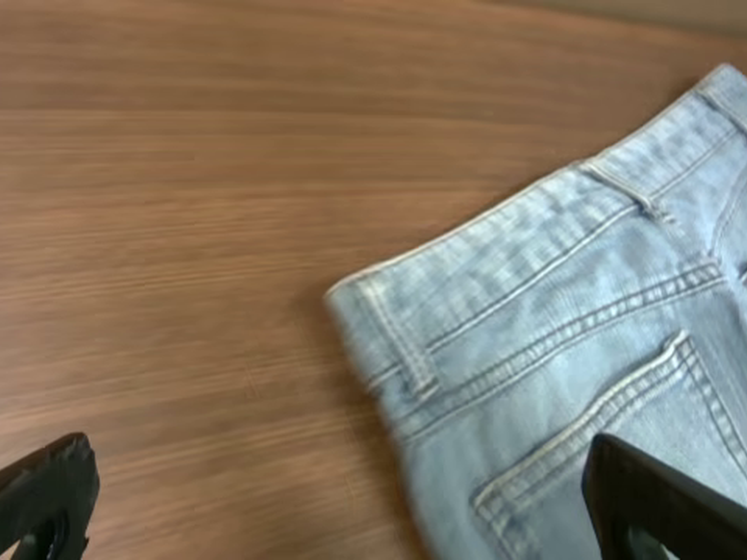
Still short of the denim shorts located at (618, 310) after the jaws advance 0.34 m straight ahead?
no
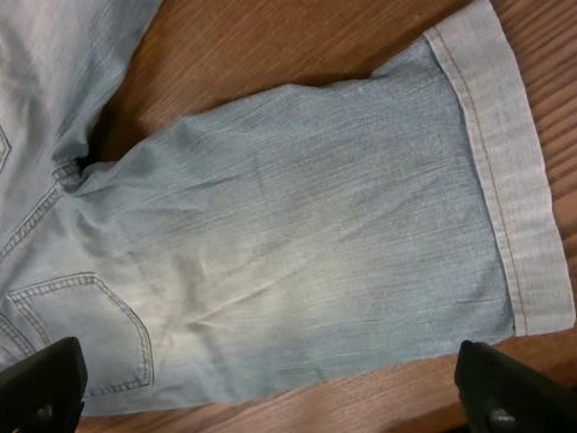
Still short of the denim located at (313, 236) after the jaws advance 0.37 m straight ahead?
no
